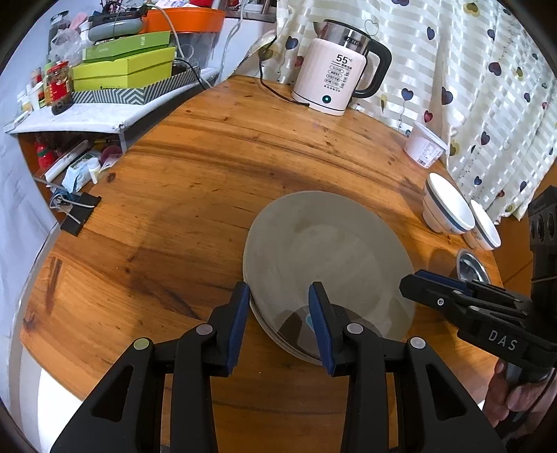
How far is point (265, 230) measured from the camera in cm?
14.2

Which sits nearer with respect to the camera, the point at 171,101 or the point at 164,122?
the point at 164,122

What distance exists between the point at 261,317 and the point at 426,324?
0.190 meters

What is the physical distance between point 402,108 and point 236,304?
799mm

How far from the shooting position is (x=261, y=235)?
0.139m

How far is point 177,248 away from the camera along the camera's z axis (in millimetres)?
162

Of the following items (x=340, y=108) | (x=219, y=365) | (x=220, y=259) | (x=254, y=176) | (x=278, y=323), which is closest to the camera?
(x=219, y=365)

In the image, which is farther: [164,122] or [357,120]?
[357,120]

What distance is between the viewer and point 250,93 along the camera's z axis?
1.344ft

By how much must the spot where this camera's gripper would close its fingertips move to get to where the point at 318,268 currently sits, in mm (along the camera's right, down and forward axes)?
(29, -10, 16)

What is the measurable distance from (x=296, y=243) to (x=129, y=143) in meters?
0.390

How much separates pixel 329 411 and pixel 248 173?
0.244 meters

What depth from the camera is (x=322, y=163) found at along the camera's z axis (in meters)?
0.291

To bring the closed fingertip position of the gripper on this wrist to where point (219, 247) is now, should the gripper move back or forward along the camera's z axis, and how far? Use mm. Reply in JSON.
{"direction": "forward", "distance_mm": 42}

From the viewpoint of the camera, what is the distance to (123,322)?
0.115 meters

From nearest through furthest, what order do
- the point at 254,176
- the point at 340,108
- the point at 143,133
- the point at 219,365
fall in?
the point at 219,365 < the point at 254,176 < the point at 143,133 < the point at 340,108

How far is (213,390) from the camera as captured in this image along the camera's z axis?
0.356 ft

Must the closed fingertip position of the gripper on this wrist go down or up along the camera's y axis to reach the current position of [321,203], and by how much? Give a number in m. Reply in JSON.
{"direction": "up", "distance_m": 0.059}

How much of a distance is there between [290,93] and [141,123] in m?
0.376

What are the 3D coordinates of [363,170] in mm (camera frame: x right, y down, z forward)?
(140, -100, 314)

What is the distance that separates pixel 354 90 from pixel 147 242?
1.818 ft

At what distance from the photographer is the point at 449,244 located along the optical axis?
275mm

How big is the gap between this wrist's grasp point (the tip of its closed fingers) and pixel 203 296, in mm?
57

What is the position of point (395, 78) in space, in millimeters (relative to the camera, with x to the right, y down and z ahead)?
(388, -505, 482)

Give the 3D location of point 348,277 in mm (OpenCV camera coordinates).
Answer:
(54, 33, 151)

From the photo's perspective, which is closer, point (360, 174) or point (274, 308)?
point (274, 308)

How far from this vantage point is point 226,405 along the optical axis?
104 mm
